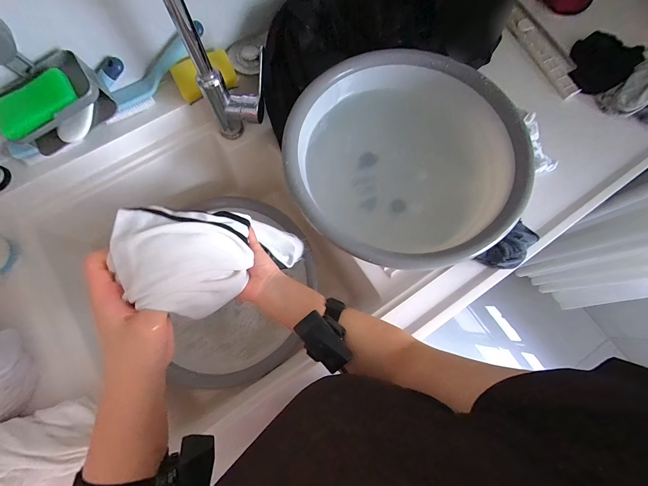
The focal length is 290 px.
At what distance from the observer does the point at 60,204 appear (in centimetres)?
51.7

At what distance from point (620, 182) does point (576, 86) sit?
24.2 centimetres

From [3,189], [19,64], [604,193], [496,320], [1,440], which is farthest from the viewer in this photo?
[496,320]

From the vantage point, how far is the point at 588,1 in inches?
26.82

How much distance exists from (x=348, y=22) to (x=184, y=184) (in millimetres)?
463

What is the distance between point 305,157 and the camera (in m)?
0.498

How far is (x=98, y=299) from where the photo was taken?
251 millimetres

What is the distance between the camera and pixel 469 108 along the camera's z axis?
0.484 metres

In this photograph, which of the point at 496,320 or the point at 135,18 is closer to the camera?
the point at 135,18

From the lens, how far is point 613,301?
111.2 centimetres

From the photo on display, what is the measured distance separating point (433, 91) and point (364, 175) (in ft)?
0.603

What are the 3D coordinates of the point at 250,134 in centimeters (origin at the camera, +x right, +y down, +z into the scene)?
(-14.6, -21.5, 56.9)

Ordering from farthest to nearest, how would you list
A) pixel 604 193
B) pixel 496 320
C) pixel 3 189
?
pixel 496 320 > pixel 604 193 > pixel 3 189

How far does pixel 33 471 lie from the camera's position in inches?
13.87

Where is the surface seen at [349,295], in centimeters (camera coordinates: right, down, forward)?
(6.1, 12.7, 69.4)

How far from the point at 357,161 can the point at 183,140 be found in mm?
347

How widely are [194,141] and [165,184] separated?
4.73 inches

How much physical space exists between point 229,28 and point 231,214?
416 millimetres

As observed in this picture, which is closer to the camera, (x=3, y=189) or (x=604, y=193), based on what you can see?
(x=3, y=189)

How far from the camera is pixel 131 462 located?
240 mm

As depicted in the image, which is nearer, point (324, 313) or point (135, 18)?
point (324, 313)

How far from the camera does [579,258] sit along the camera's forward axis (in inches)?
40.99

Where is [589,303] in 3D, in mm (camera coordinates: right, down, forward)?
(1115, 256, 1203)
